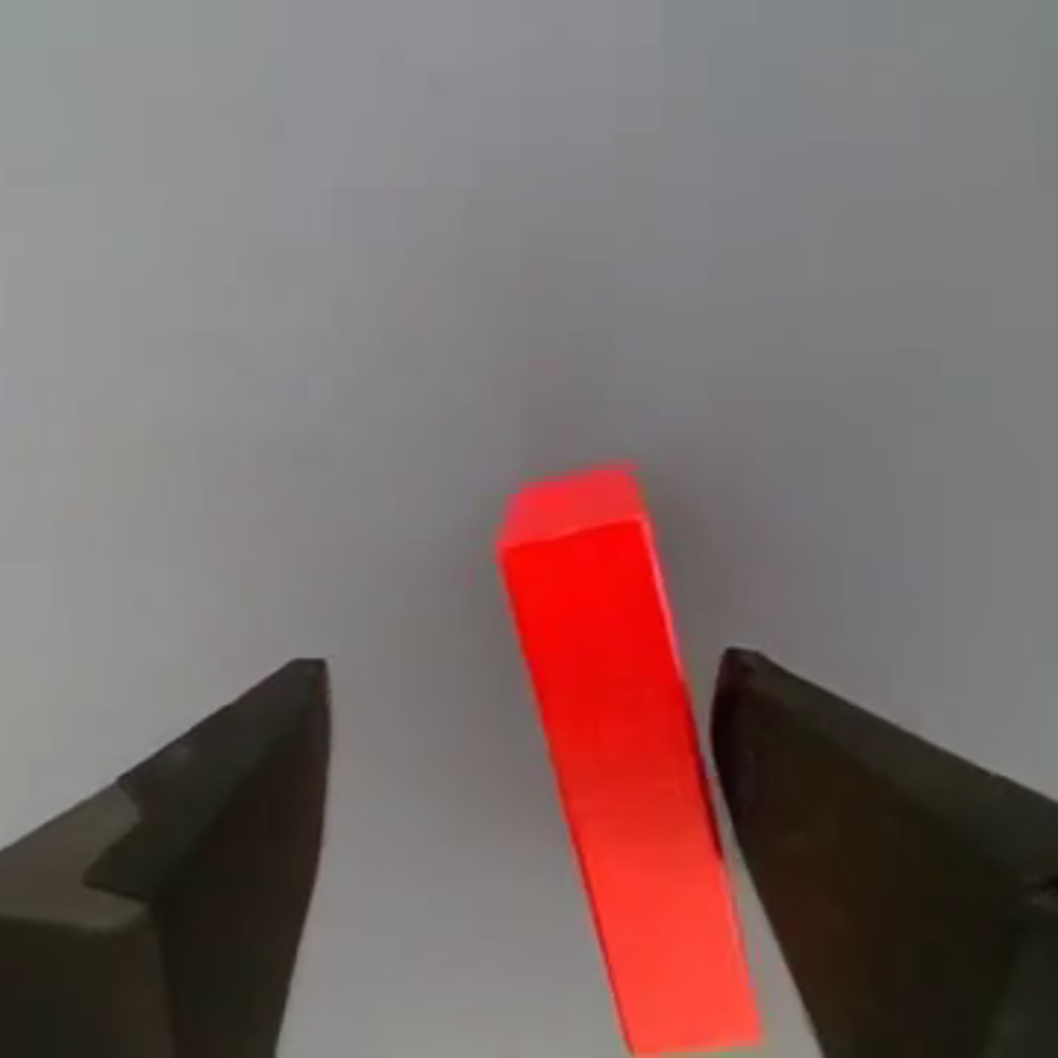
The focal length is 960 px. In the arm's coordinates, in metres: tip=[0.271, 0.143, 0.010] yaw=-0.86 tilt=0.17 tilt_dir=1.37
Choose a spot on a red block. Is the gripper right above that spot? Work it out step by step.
Red block: at (618, 747)
Spot straight below the gripper: (521, 703)
Error right in the image ≈ 0.011 m
Error up in the image ≈ 0.000 m
Image right, in the arm's axes = (cos(yaw), sin(yaw)) = (cos(-0.86), sin(-0.86)) = (0.652, -0.758)
Image up, in the arm's axes = (-sin(yaw), cos(yaw)) = (0.758, 0.652)
Move = error right * image right + error up * image up = 0.011 * (0.652, -0.758) + 0.000 * (0.758, 0.652) = (0.007, -0.008) m
New position = tip + move = (0.271, 0.143) + (0.007, -0.008) = (0.278, 0.135) m
Distance to move = sqrt(0.007^2 + (-0.008)^2) = 0.011 m
Lined up (within 0.02 m)? 0.011 < 0.02, so yes
